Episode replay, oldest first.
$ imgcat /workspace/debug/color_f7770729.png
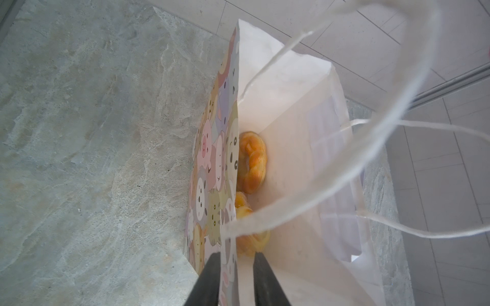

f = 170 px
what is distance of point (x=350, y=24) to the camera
48.3 cm

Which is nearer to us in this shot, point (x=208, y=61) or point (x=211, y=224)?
point (x=211, y=224)

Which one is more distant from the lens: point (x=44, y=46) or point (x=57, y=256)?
point (x=44, y=46)

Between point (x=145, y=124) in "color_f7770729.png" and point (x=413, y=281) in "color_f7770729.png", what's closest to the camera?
point (x=145, y=124) in "color_f7770729.png"

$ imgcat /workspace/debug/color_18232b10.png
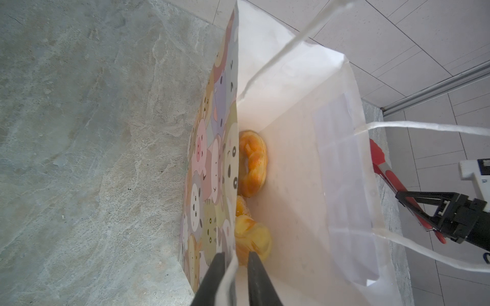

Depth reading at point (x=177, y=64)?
37.5 cm

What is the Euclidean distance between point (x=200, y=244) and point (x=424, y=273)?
86.3 cm

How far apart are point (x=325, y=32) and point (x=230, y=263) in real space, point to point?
63.2 cm

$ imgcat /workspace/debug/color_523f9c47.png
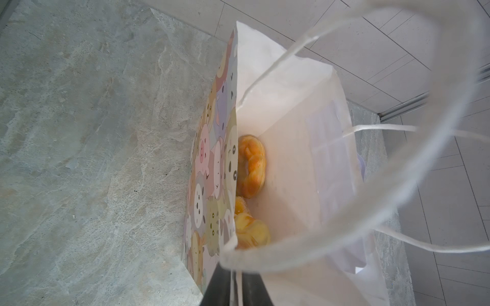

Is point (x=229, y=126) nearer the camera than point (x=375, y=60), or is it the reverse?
point (x=229, y=126)

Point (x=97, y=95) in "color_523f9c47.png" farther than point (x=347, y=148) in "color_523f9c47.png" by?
13.2 cm

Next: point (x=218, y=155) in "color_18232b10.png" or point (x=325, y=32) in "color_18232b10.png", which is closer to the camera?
point (x=218, y=155) in "color_18232b10.png"

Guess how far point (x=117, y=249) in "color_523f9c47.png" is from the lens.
27.7 cm

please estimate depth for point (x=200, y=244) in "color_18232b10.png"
17.3 cm

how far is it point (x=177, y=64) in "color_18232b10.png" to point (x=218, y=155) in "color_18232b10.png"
32.9 cm

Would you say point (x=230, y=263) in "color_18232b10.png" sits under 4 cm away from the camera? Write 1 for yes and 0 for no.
0

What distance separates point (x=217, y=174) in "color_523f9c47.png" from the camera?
15.0 cm

